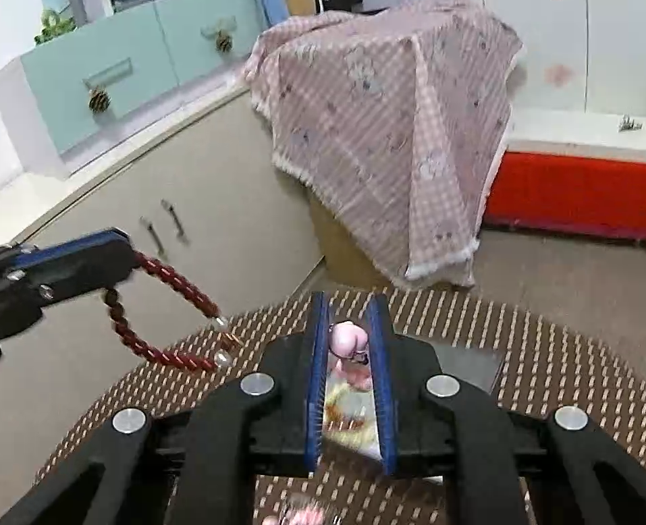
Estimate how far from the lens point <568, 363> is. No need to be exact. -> ~29 cm
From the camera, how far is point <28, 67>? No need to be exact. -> ~62 cm
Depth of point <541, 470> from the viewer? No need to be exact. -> ~7 cm
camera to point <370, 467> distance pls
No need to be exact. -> ~24 cm
